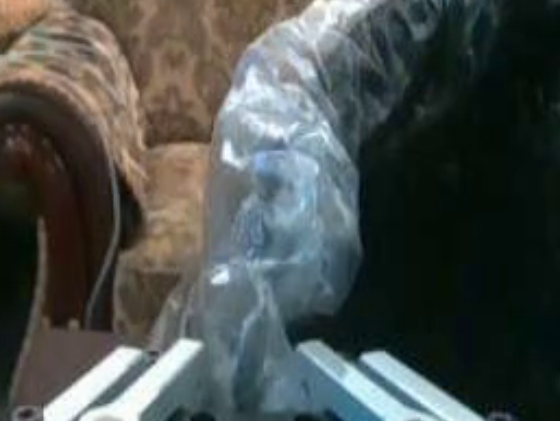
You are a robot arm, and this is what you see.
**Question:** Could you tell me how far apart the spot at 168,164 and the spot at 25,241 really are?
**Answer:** Roughly 1.4 ft.

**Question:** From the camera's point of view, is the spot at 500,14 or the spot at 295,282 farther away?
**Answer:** The spot at 500,14.

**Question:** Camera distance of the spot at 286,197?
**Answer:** Roughly 0.6 ft.

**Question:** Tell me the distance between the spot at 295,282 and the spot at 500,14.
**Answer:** Roughly 0.4 ft.

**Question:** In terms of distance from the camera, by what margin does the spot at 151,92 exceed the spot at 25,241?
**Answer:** Roughly 1.5 ft.

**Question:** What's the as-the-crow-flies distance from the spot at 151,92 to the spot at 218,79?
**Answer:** Roughly 0.6 ft.

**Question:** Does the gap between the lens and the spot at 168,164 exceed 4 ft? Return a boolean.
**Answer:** True

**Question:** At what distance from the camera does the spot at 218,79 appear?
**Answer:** Roughly 6.3 ft.

